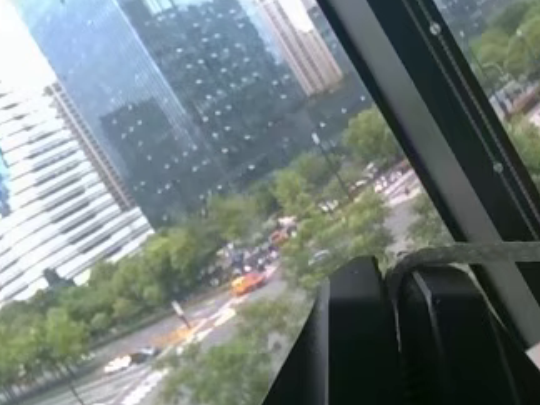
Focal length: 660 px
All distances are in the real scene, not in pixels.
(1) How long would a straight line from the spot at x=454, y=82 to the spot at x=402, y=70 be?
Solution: Looks like 76 millimeters.
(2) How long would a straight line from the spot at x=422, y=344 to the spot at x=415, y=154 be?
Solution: Looks like 921 millimeters.
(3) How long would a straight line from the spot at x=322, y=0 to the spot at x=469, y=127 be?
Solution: Looks like 274 millimeters.
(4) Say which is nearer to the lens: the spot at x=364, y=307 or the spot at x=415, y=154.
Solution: I'd say the spot at x=364, y=307.
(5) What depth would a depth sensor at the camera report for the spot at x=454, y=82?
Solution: Depth: 920 millimeters.
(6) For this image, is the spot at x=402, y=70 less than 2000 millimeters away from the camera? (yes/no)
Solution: Yes
